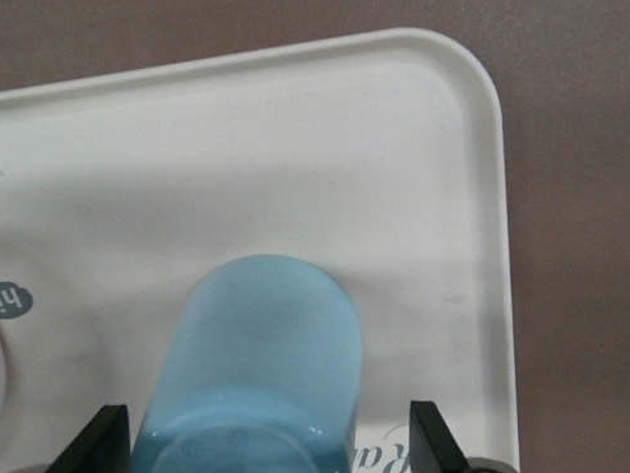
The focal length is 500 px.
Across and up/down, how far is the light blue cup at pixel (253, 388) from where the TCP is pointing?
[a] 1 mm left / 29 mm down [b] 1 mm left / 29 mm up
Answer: [b]
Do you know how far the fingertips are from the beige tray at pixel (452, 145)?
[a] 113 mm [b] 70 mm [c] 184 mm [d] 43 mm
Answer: [a]
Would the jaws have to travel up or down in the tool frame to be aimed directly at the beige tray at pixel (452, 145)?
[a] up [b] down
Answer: [a]
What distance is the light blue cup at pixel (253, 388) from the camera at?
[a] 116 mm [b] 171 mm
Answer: [a]
